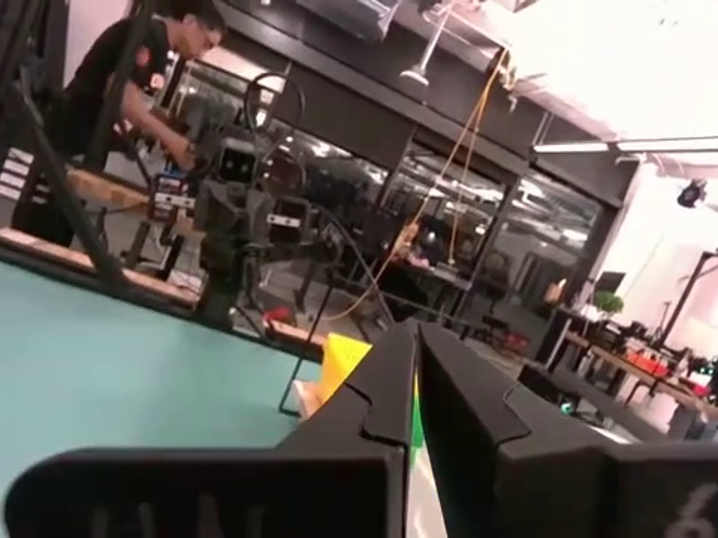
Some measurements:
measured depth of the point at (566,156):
433cm.
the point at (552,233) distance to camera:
440cm.
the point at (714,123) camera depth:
335cm.
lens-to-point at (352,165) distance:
404cm.
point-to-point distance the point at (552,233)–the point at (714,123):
149cm.
